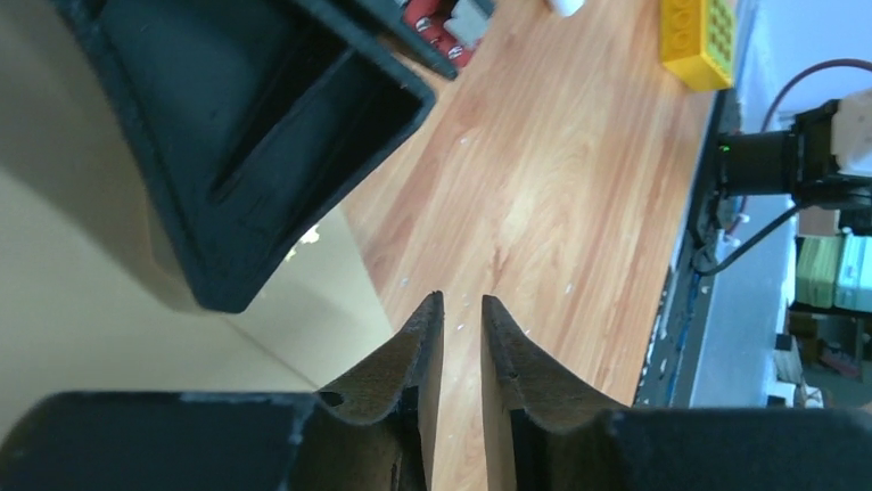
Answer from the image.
You're trying to reach the yellow studded block. Move left or right? Answer: Hmm, right.
How far in the gripper's pointing direction does the yellow studded block lie beyond the fingertips? Answer: 295 mm more.
